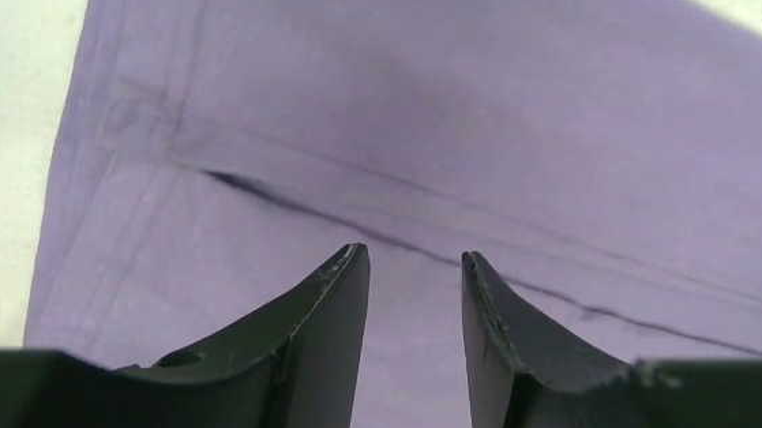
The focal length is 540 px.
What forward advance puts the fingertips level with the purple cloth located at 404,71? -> 6.8 cm.
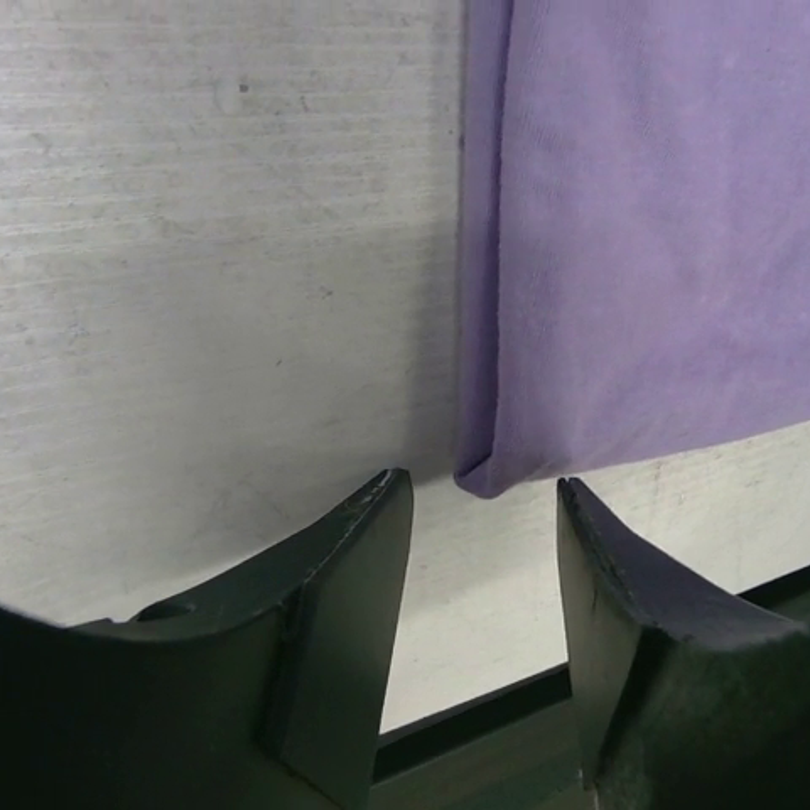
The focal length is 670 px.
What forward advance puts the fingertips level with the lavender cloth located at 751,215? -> 4.8 cm.
